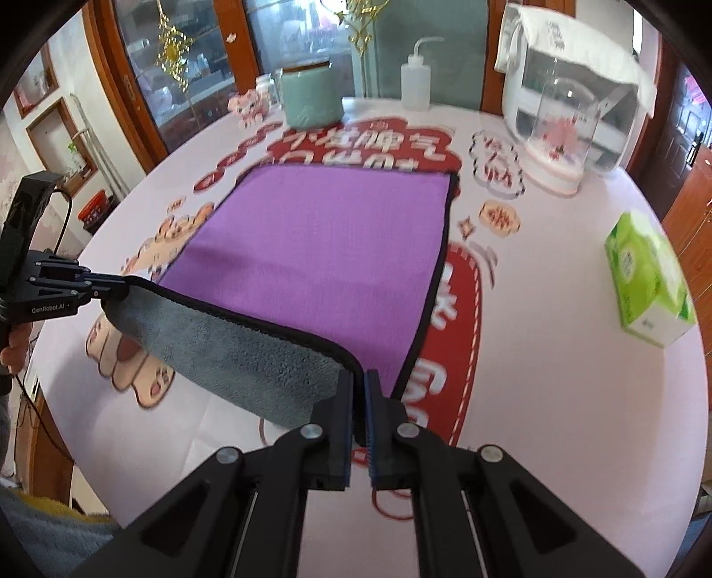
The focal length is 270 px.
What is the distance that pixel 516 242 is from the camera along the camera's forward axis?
249mm

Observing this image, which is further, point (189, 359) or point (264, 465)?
point (189, 359)

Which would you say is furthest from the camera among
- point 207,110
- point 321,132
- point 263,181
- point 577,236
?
point 207,110

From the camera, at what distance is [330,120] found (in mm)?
417

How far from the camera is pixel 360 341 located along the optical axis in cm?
20.5

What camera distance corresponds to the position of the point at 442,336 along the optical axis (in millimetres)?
205

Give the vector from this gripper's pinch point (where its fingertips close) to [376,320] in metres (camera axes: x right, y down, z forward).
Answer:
(0.014, -0.025, 0.084)

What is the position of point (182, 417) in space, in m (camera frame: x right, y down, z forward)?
(-0.149, 0.096, 0.184)

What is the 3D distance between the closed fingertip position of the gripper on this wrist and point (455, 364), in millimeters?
97

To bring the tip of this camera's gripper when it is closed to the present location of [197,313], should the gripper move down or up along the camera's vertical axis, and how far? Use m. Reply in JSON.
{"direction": "up", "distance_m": 0.031}

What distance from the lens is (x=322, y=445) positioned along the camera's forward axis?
0.074 meters

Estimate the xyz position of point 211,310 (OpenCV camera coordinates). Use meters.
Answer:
(-0.106, 0.003, 0.179)

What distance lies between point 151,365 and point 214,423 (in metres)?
0.103

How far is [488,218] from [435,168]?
4.42 inches

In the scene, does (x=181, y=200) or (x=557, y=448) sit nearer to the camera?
(x=557, y=448)

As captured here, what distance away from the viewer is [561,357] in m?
0.182

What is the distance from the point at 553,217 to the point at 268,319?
0.351 meters

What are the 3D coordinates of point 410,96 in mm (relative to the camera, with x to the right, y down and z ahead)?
(114, -440, 439)

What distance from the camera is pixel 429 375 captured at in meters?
0.190

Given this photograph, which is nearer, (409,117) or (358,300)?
(358,300)

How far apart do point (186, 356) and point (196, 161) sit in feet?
1.567

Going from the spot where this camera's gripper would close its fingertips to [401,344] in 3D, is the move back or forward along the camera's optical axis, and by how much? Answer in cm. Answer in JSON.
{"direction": "forward", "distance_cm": 7.2}

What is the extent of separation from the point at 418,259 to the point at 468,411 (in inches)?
5.45

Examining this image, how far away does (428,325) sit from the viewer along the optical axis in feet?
0.689

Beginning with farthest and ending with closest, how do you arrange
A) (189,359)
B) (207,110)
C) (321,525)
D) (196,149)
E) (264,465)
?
1. (207,110)
2. (196,149)
3. (189,359)
4. (321,525)
5. (264,465)

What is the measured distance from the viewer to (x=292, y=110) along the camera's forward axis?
393 mm

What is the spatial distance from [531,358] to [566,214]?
0.761 ft
